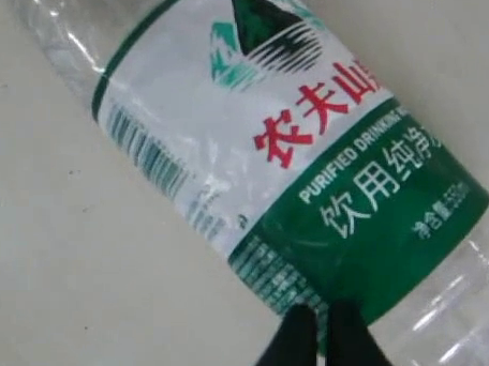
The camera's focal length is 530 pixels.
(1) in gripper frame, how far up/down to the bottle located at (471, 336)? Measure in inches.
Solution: 1.4 down
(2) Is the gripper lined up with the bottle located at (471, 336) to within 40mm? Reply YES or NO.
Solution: NO
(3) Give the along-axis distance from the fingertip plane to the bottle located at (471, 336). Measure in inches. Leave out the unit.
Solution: 2.1
